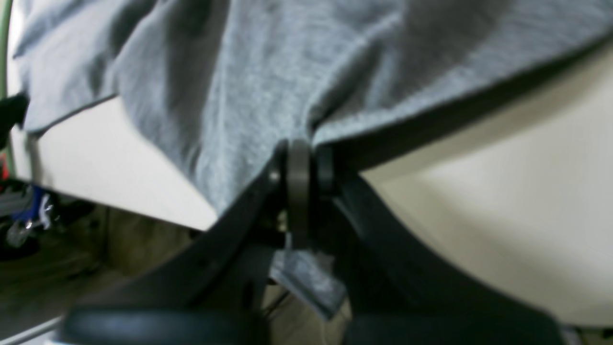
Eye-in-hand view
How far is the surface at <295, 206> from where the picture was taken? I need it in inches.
Roughly 3.6 inches

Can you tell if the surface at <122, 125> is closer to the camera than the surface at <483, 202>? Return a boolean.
False

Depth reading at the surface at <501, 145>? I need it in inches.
Roughly 3.6 inches

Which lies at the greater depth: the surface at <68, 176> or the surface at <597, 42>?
The surface at <68, 176>

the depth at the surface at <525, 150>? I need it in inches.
Roughly 3.5 inches

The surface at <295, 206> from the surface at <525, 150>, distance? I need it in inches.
Roughly 3.2 inches

